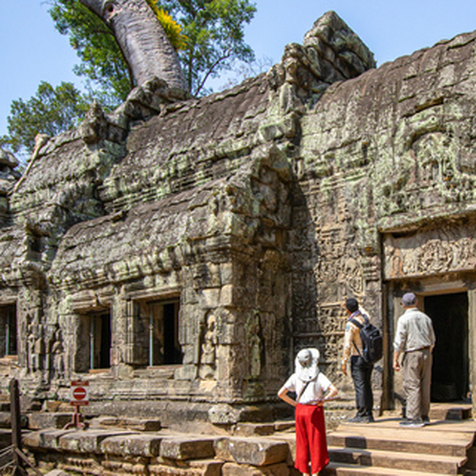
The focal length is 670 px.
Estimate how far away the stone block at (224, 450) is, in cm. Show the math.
Edge pixels: (224, 437), (224, 461)
Real size ≈ 24.1 cm
Size in pixels = 461 − 437 = 24 px
Depth = focal length × real size ÷ size in pixels = 670 × 24.1 ÷ 24 = 672.8 cm
